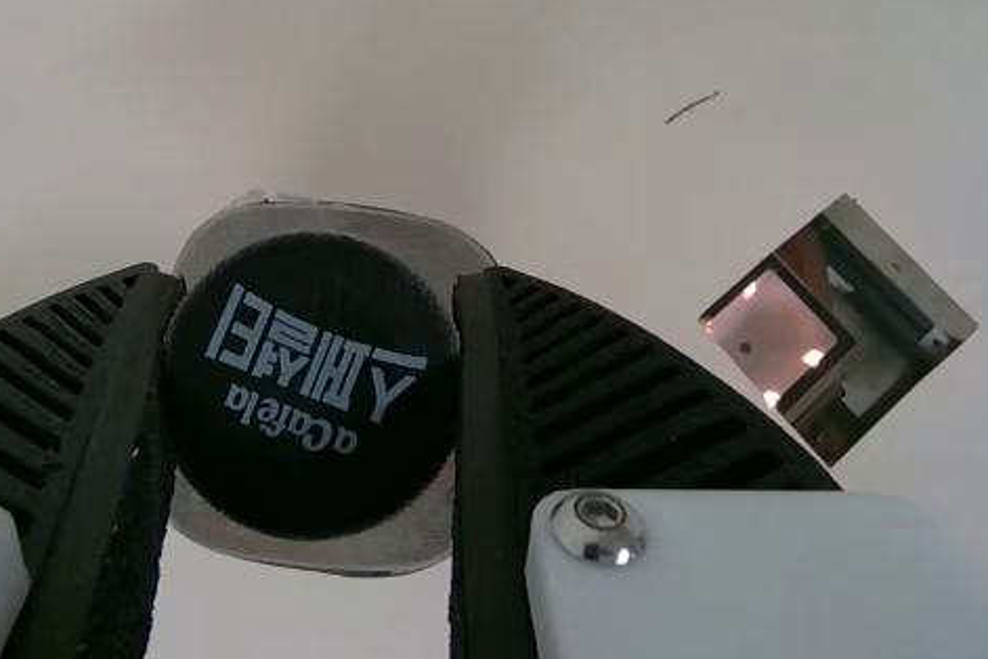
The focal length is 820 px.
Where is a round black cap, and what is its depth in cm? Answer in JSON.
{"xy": [309, 364], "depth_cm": 10.3}
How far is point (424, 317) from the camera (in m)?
0.106
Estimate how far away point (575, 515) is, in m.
0.069
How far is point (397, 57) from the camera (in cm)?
30.1
